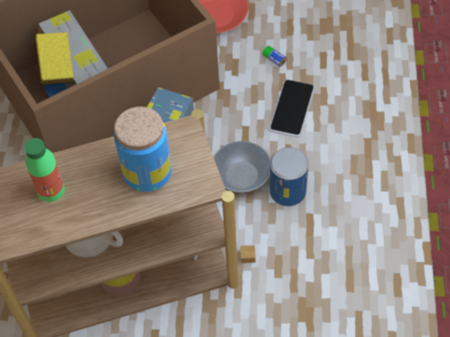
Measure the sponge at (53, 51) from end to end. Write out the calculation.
Real span ≈ 10.4 cm
Endpoints: (51, 33), (57, 83)
Span in the image = √((57 − 51)² + (83 − 33)²) = 50 px
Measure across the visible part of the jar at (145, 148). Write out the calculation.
Real span ≈ 7.6 cm
Endpoints: (118, 154), (167, 144)
Span in the image = √((167 − 118)² + (154 − 144)²) = 50 px
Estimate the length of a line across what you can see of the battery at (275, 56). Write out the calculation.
Real span ≈ 5.5 cm
Endpoints: (264, 49), (284, 62)
Span in the image = √((284 − 264)² + (62 − 49)²) = 24 px
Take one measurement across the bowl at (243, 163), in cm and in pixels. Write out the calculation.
Real span ≈ 11.1 cm
Endpoints: (235, 141), (254, 190)
Span in the image = √((254 − 235)² + (190 − 141)²) = 53 px
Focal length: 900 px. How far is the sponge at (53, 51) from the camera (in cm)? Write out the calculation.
Depth = focal length × real span / span in the image = 900 × 10.4 / 50 = 187.2 cm
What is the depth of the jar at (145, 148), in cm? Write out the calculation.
Depth = focal length × real span / span in the image = 900 × 7.6 / 50 = 136.8 cm
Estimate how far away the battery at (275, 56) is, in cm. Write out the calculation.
Depth = focal length × real span / span in the image = 900 × 5.5 / 24 = 206.2 cm
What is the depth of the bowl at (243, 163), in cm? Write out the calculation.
Depth = focal length × real span / span in the image = 900 × 11.1 / 53 = 188.5 cm
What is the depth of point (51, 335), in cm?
164.8
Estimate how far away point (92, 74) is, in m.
1.84
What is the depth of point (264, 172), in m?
1.82
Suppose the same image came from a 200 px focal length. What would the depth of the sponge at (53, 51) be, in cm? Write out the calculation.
Depth = focal length × real span / span in the image = 200 × 10.4 / 50 = 41.6 cm
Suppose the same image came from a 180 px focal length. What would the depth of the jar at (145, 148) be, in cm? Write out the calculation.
Depth = focal length × real span / span in the image = 180 × 7.6 / 50 = 27.4 cm
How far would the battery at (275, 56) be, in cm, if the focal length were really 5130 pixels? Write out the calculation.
Depth = focal length × real span / span in the image = 5130 × 5.5 / 24 = 1175.6 cm
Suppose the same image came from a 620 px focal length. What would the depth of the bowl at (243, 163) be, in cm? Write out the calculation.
Depth = focal length × real span / span in the image = 620 × 11.1 / 53 = 129.8 cm
